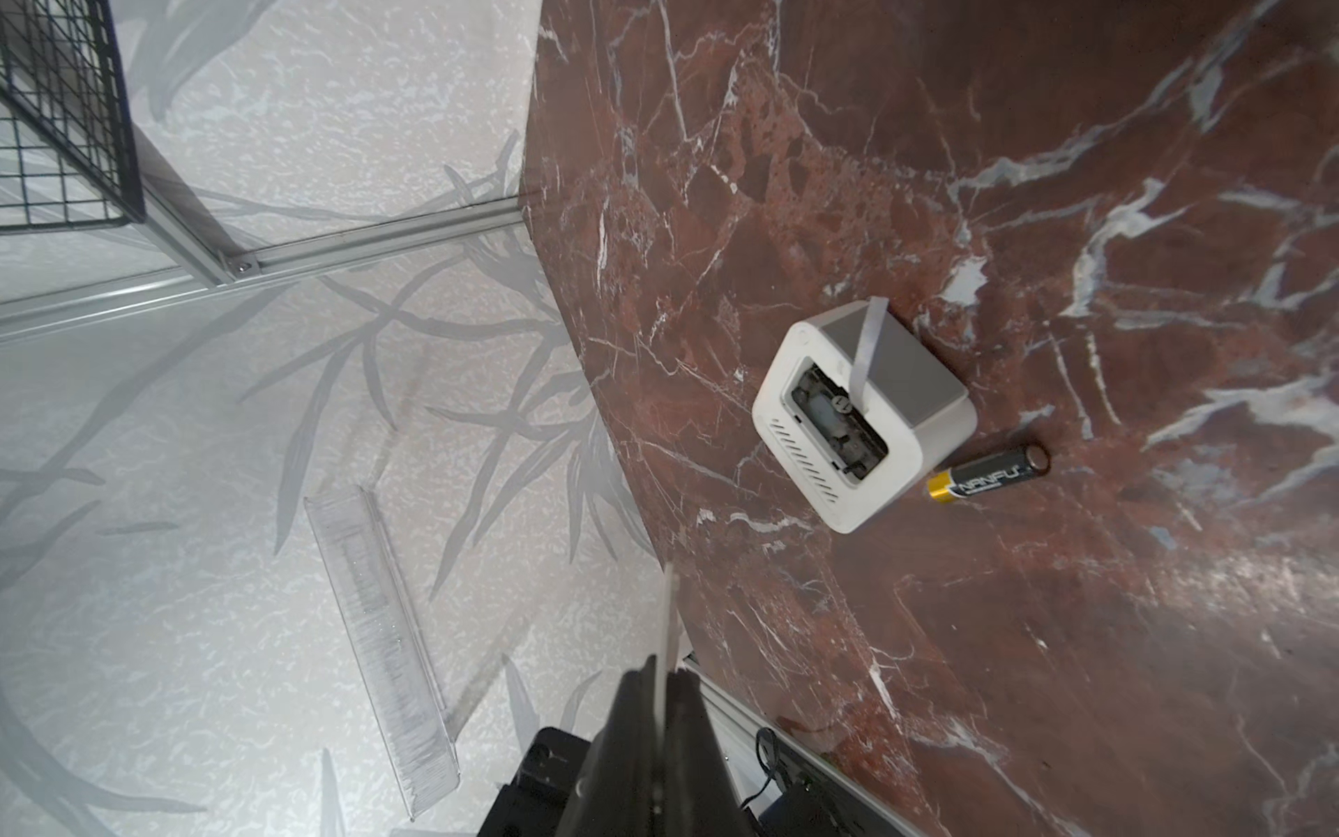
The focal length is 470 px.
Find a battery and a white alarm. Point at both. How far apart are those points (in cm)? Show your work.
Battery: at (1020, 463), depth ≈ 18.4 cm
White alarm: at (862, 411), depth ≈ 21.0 cm
Difference in the image plane ≈ 5.4 cm
Depth difference = 21.0 - 18.4 = 2.6 cm
Total distance = sqrt(difference in the image plane^2 + depth difference^2) = sqrt(5.4^2 + 2.6^2) = 6.0 cm
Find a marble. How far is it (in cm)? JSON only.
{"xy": [1057, 655], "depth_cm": 21.1}
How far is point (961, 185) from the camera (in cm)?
18.1
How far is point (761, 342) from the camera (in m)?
0.318
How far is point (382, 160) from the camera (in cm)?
56.5
